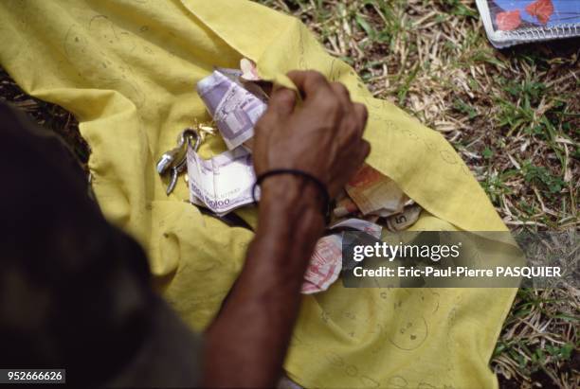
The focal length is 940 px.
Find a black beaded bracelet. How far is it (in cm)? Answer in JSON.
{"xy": [300, 174], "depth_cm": 80.8}
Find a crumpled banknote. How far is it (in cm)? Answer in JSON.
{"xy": [232, 104], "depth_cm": 97.8}
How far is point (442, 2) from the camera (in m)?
1.241
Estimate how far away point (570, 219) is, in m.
1.110
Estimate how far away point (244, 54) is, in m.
1.023
